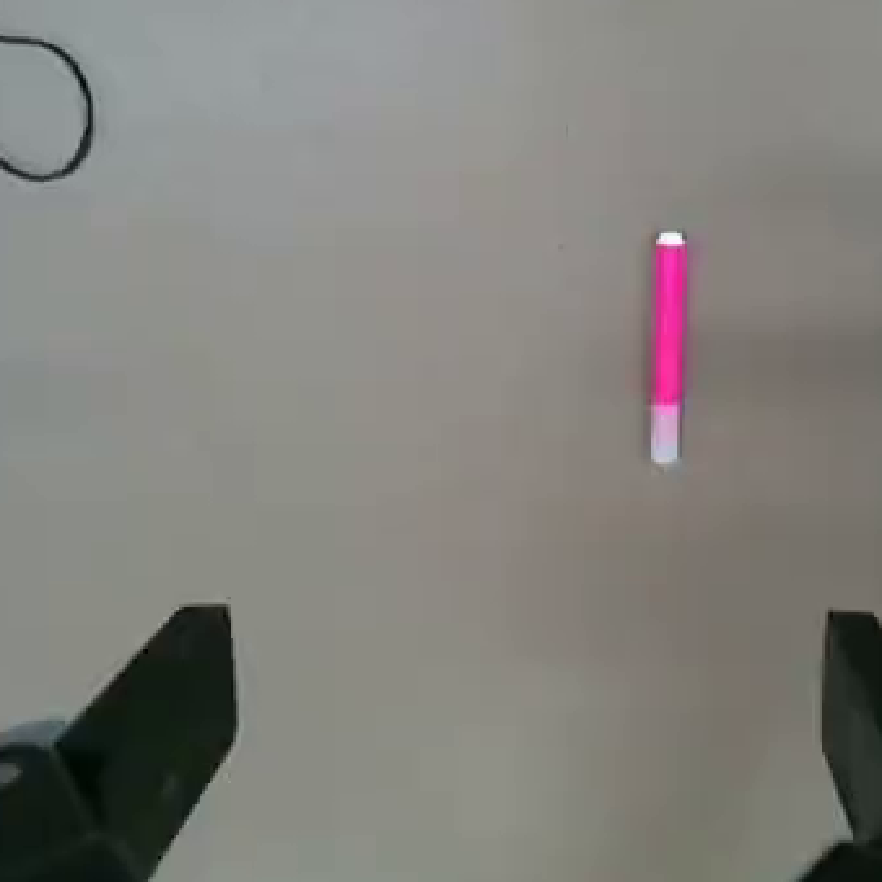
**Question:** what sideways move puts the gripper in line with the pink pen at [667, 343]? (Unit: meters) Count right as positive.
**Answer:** +0.046

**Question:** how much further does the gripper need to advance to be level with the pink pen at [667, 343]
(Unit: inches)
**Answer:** 16.3

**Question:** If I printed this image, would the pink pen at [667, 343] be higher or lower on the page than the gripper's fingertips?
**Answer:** higher

